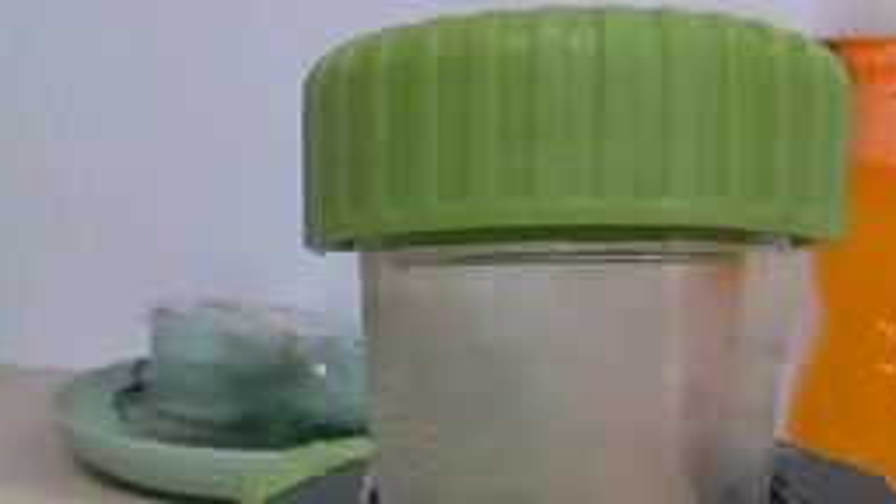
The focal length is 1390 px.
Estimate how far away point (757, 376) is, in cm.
8.0
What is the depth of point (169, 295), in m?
0.719
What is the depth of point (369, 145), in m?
0.076
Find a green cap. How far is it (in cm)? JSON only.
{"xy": [565, 120], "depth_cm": 7.1}
